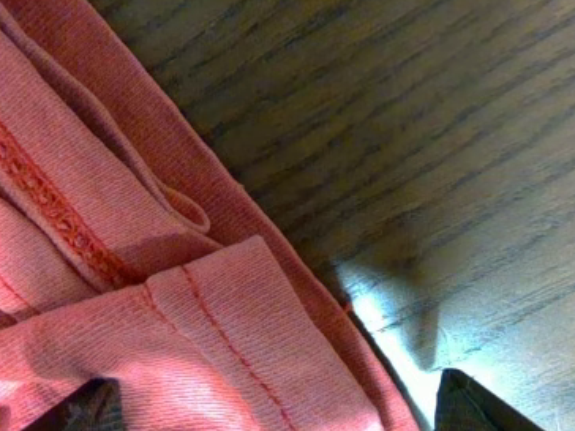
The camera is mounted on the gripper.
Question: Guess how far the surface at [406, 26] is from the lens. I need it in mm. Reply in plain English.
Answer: That's 81 millimeters.

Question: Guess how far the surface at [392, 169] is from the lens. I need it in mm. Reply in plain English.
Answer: That's 89 millimeters.

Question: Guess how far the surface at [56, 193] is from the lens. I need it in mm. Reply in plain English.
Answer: That's 83 millimeters.

